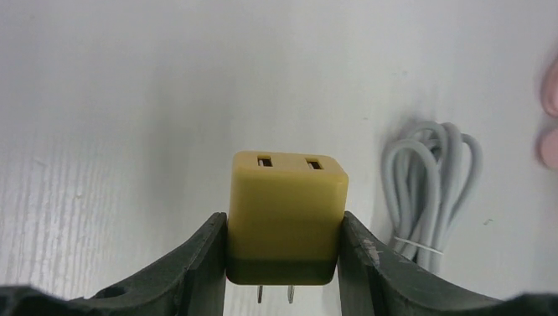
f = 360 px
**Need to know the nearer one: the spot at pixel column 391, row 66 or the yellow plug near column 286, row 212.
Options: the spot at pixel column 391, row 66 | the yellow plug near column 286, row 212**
the yellow plug near column 286, row 212

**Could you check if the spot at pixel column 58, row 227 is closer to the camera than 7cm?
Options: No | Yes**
No

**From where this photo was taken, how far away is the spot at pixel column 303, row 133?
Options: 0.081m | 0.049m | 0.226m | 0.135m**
0.226m

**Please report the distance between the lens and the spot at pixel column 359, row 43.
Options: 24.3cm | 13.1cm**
24.3cm

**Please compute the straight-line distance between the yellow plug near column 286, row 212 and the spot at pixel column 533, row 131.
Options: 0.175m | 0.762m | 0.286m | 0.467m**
0.286m

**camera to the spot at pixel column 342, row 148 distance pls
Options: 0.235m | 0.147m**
0.235m

